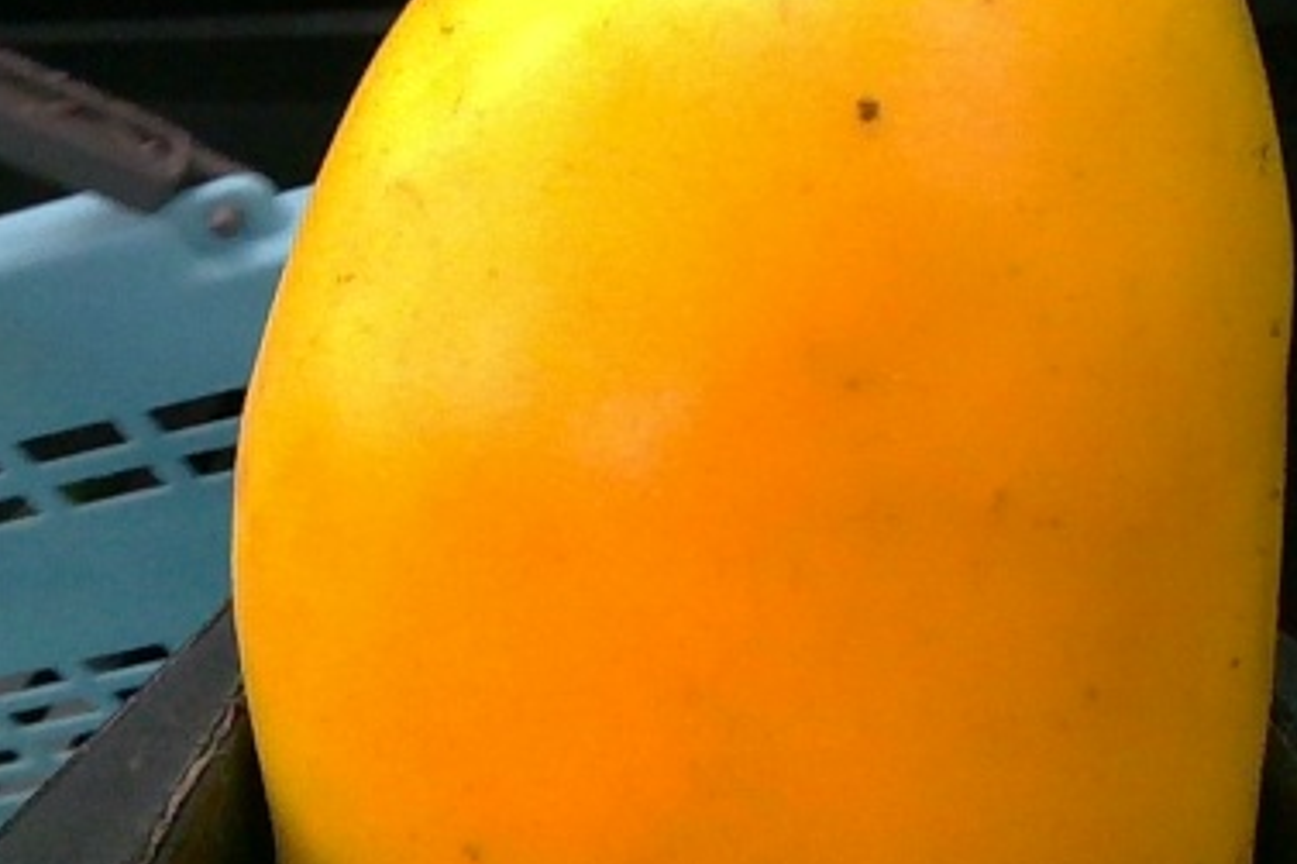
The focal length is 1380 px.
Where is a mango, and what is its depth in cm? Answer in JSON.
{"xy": [782, 456], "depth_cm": 6.4}
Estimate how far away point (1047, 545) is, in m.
0.065
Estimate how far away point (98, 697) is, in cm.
32.7
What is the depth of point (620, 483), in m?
0.065
